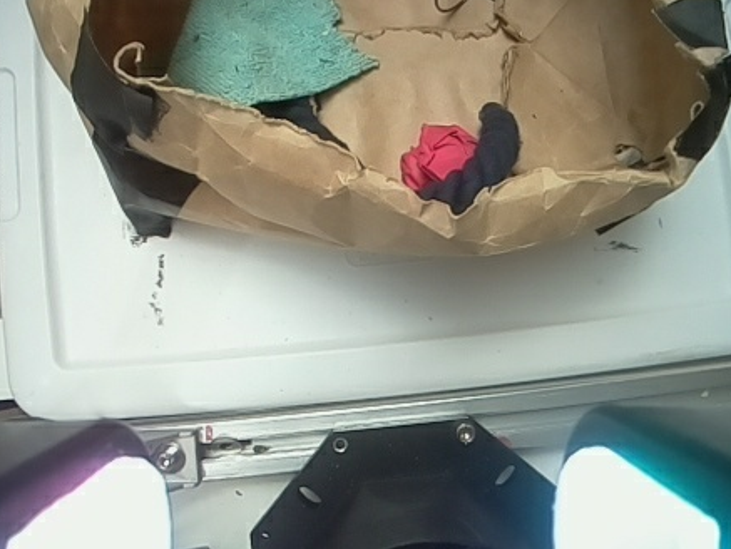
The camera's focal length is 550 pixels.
distance from camera to the spot at 469,382 (metres)? Number only. 0.284
Distance between the spot at 571,57 and the spot at 188,66 please
In metres, please. Number only. 0.195
Estimate how far from the lens the spot at 348,419 is. In metres, please. Number only. 0.282
The spot at 611,253 is how far from the camera (metres)? Number only. 0.288
How far does the spot at 571,57 lie from the point of view of this shot (metres)? Number only. 0.288
